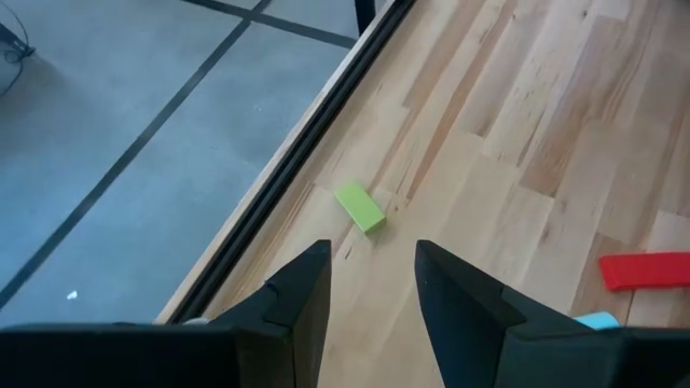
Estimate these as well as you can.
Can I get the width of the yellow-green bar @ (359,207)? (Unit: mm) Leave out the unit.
31

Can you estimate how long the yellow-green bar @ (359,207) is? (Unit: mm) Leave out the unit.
66

